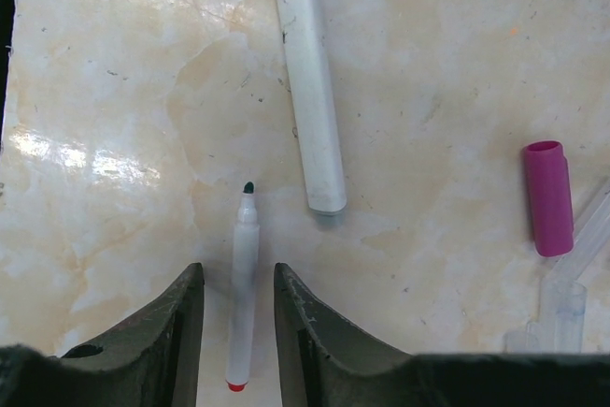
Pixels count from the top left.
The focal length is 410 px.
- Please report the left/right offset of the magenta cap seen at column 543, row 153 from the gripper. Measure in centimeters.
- 10.4 centimeters right
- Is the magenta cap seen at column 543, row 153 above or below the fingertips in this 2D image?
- above
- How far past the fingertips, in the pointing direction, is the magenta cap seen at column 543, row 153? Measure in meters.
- approx. 0.023 meters
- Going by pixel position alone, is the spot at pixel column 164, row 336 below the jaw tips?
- yes
